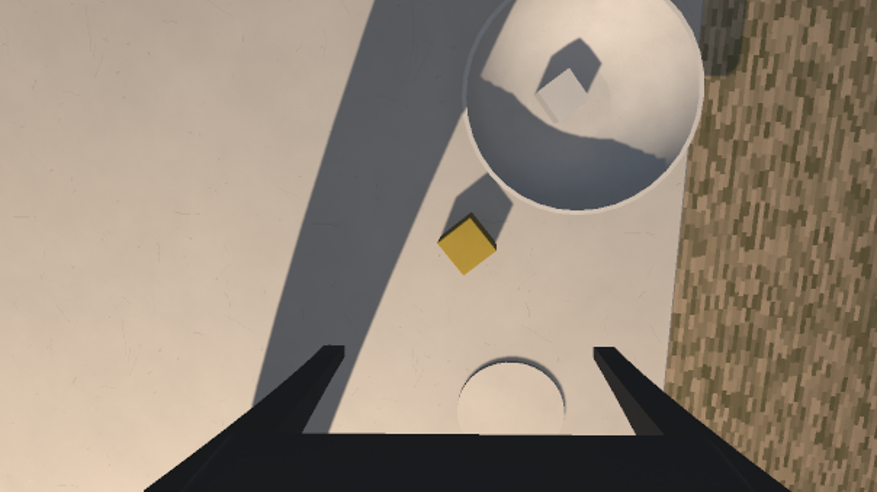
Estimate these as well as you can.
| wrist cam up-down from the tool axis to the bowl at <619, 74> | up: 5.0 inches |
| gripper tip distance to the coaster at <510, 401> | 10.2 inches |
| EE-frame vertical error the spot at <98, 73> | up: 5.2 inches |
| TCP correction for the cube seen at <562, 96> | right: 2.6 inches; up: 4.2 inches |
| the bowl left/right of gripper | right |
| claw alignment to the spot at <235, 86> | left: 7.2 inches; up: 4.8 inches |
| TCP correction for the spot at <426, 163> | left: 1.3 inches; up: 2.4 inches |
